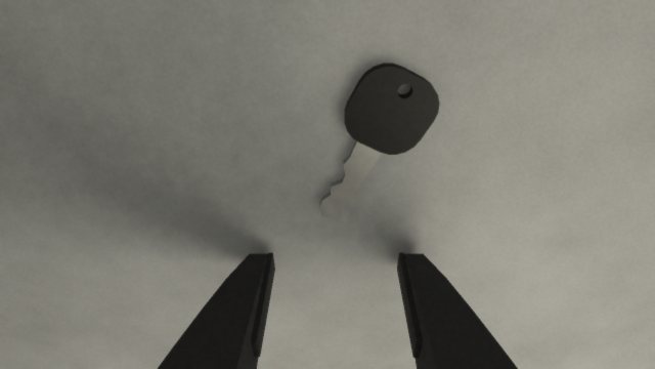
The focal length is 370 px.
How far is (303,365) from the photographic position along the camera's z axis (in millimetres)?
178

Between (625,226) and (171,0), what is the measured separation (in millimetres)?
156

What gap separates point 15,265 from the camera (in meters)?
0.143

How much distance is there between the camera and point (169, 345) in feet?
0.562

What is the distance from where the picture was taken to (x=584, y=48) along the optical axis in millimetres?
94

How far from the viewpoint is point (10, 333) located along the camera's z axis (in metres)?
0.168

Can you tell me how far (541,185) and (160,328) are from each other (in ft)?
0.533

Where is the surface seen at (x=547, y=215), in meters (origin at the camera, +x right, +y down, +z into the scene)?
(0.074, 0.010, 0.125)

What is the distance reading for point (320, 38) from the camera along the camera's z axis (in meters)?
0.094

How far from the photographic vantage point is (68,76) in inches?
3.97

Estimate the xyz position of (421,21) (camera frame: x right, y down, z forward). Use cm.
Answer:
(2.3, -4.0, 9.1)

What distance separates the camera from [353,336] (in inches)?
6.48
